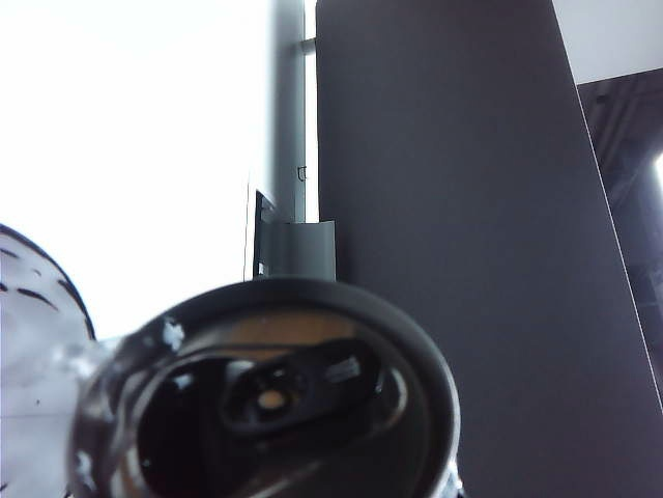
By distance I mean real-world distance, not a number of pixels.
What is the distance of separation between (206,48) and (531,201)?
1.164ft

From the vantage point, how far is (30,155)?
22.7 cm

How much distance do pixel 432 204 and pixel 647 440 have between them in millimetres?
295

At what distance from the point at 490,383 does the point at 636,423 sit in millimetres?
123

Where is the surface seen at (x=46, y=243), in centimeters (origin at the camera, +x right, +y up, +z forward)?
(-14.0, 0.2, 22.8)

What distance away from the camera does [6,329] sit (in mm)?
122

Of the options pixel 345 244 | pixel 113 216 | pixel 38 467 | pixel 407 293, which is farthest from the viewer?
pixel 345 244

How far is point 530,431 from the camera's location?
1.405 ft

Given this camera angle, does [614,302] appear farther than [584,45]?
No

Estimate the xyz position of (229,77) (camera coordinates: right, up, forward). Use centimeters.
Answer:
(-10.3, 16.2, 45.1)

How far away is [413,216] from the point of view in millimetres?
536

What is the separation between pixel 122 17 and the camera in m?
0.308

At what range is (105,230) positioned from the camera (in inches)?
10.52

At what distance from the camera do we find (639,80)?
16.180ft

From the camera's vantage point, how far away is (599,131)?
5.615m

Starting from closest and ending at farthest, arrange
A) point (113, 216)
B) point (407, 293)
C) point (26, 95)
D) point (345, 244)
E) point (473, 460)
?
point (26, 95), point (113, 216), point (473, 460), point (407, 293), point (345, 244)

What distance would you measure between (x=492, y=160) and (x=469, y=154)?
1.04 inches

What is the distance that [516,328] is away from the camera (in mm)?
462

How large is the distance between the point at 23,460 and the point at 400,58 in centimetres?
60.6

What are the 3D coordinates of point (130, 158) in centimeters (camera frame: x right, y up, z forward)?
(-13.0, 5.6, 29.6)

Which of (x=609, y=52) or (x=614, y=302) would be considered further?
(x=609, y=52)

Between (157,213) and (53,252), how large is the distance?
0.090 meters
